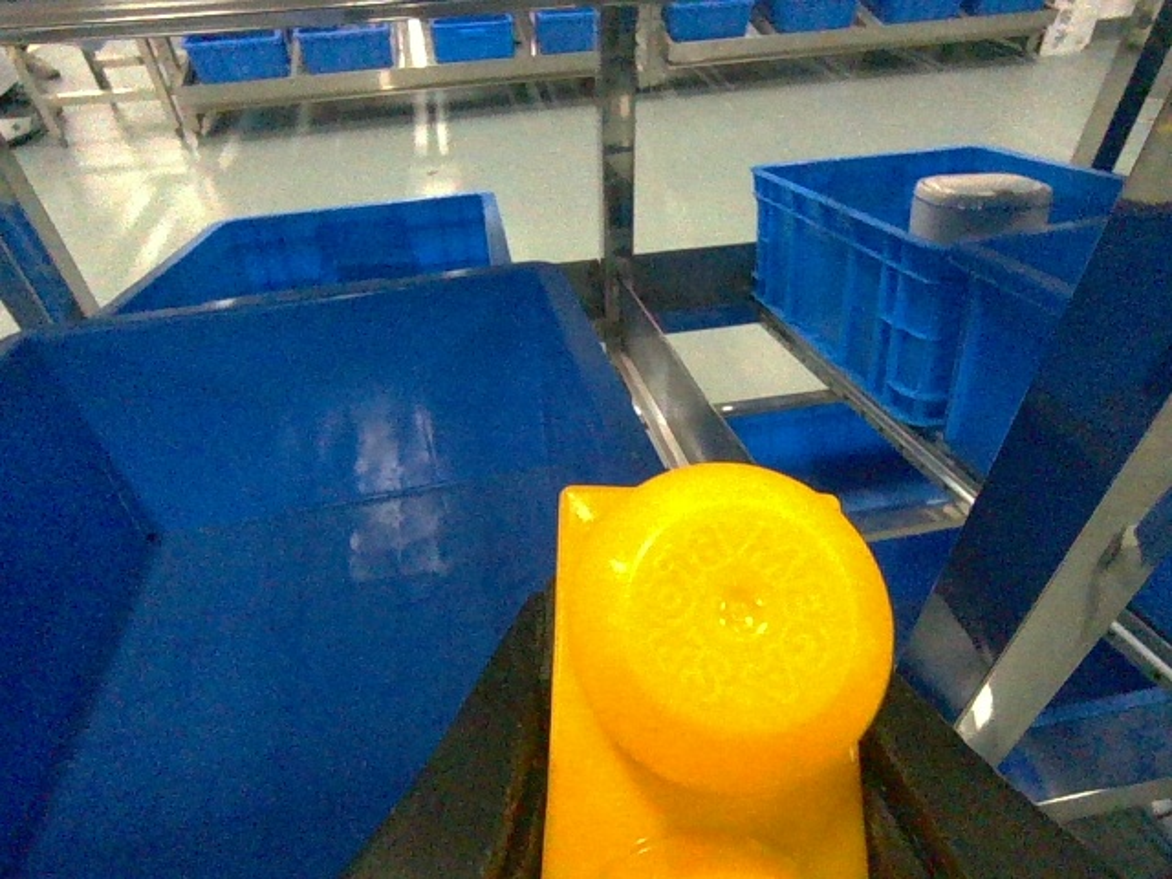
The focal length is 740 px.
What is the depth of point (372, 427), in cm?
54.2
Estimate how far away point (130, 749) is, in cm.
41.0
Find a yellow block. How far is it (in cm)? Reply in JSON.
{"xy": [722, 678], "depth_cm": 6.3}
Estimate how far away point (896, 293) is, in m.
0.64
